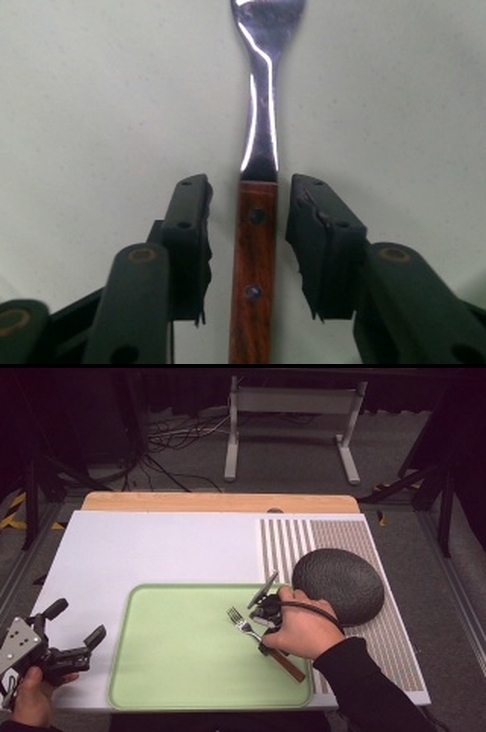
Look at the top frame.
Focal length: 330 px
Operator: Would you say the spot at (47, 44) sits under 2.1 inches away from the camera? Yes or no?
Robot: no
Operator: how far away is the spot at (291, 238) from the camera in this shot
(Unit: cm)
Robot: about 9.7 centimeters
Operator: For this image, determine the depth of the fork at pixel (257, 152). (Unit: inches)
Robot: about 4.2 inches
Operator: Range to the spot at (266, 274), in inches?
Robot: about 3.9 inches
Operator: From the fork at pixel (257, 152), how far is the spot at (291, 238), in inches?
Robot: about 1.2 inches
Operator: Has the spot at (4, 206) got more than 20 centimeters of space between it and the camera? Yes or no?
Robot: no
